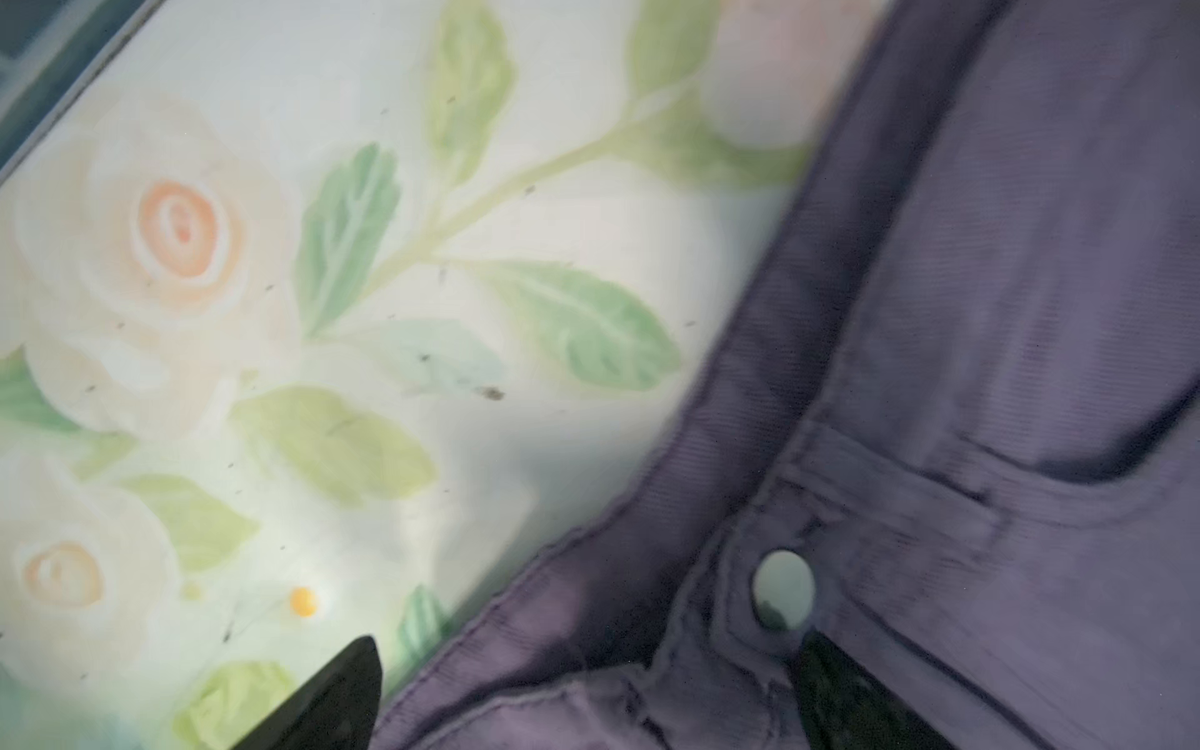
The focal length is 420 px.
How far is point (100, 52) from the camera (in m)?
0.107
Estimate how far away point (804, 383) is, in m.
0.107
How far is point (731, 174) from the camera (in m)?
0.107
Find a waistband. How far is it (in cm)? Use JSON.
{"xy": [747, 363], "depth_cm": 10.9}
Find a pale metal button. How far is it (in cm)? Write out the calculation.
Location: (783, 588)
Opposite edges: (752, 590), (815, 590)
Span in the image = 815 − 752 = 63 px
True span ≈ 1.5 cm
Distance from the camera = focal length × true span / span in the image = 420 × 1.5 / 63 = 10.0 cm
